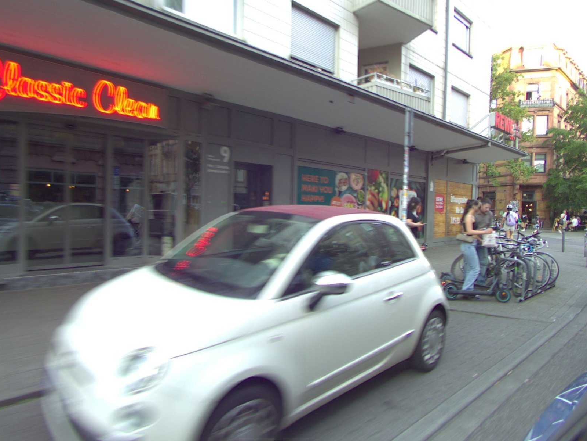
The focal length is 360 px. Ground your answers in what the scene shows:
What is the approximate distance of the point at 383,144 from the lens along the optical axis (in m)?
11.4

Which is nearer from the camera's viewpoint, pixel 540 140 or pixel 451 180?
pixel 451 180

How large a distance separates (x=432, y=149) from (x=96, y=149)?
36.5 ft

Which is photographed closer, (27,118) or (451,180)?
(27,118)

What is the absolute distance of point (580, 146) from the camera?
33.8 meters

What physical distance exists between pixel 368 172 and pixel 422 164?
321 cm

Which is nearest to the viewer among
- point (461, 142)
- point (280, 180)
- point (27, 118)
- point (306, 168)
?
point (27, 118)

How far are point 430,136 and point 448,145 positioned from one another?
182 centimetres

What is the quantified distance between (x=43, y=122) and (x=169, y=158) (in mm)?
2309

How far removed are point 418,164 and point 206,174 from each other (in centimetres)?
828

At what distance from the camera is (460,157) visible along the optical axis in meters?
15.1

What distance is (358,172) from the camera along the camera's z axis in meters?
10.6

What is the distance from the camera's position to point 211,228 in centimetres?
324

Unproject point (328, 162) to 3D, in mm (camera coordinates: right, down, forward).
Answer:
(911, -1468, 9728)

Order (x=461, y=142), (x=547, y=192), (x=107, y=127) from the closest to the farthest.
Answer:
(x=107, y=127)
(x=461, y=142)
(x=547, y=192)

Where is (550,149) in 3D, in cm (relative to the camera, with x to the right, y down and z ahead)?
(2540, -674, 3735)

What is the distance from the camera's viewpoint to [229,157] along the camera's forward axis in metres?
7.61

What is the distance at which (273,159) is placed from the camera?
843cm

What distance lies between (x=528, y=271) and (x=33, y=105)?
8685 mm

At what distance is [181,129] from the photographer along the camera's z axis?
22.5ft

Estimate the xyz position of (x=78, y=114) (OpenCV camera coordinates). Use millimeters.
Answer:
(-3437, -1625, 5632)

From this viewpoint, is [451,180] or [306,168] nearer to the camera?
[306,168]

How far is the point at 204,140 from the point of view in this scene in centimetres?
722
